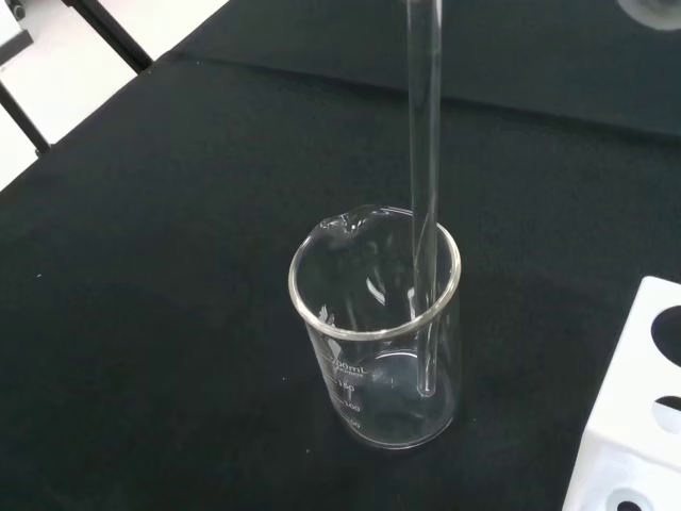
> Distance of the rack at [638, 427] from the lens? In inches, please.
8.2 in
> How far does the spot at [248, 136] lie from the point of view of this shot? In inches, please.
19.0 in
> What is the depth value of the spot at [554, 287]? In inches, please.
13.7 in
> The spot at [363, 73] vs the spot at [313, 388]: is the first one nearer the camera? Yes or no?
No
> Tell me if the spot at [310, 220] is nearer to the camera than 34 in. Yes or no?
Yes
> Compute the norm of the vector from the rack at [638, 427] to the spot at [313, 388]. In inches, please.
6.5 in
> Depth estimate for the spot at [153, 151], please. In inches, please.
19.3 in
